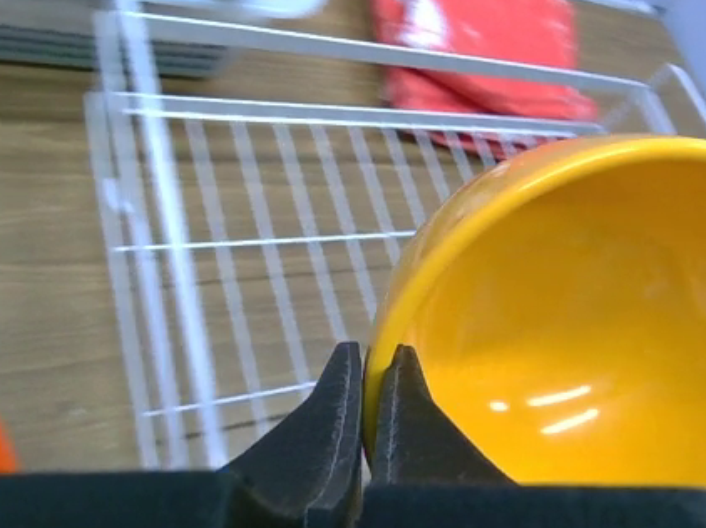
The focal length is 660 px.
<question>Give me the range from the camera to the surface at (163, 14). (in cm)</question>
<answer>35.0 cm.</answer>
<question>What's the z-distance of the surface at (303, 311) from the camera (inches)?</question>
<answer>16.0 in.</answer>
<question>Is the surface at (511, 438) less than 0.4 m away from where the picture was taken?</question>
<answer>Yes.</answer>
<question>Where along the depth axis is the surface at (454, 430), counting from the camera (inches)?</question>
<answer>3.7 in.</answer>
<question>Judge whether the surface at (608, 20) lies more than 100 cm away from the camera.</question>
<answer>No.</answer>
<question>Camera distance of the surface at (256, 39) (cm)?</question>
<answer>35.0 cm.</answer>
